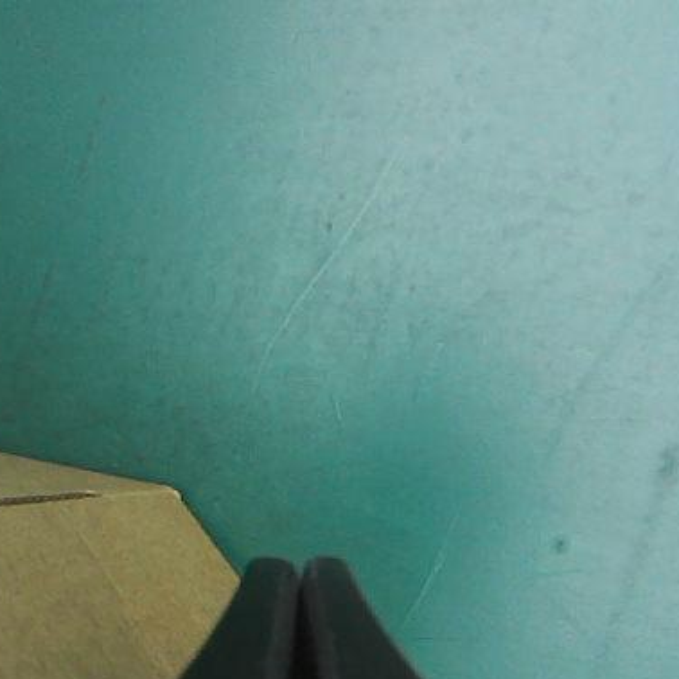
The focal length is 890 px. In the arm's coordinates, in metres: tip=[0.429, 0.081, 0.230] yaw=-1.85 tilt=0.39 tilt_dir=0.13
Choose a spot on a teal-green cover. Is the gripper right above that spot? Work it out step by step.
Teal-green cover: pixel (523, 270)
Spot straight below the gripper: (367, 496)
Error right in the picture ≈ 0.044 m
Error up in the picture ≈ 0.068 m
Picture right, in the arm's axes = (cos(yaw), sin(yaw)) = (cos(-1.85), sin(-1.85)) = (-0.276, -0.961)
Picture up, in the arm's axes = (-sin(yaw), cos(yaw)) = (0.961, -0.276)
Move = error right × picture right + error up × picture up = 0.044 × (-0.276, -0.961) + 0.068 × (0.961, -0.276) = (0.053, -0.061) m
New position = tip + move = (0.429, 0.081) + (0.053, -0.061) = (0.482, 0.020) m
Length of the move = √(0.053² + (-0.061)²) = 0.081 m
Lined up (within 0.02 m)? 0.081 ≥ 0.02, so no
